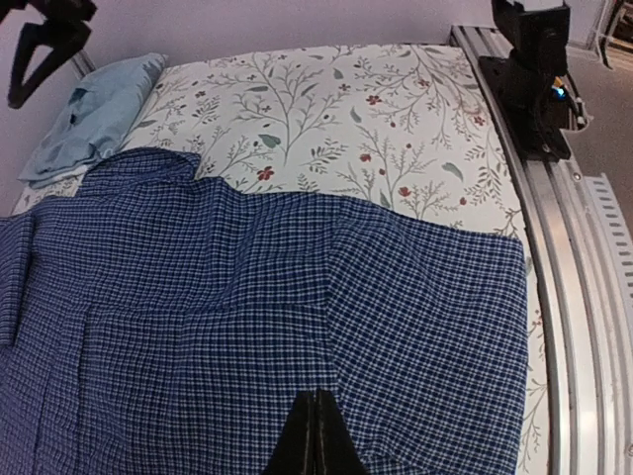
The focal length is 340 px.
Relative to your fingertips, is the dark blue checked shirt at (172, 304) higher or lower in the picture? higher
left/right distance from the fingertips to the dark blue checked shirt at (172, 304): left 0.123 m
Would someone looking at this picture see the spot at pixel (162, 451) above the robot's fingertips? no
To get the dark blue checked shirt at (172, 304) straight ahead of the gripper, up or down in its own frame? down
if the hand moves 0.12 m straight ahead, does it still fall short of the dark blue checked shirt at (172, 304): yes
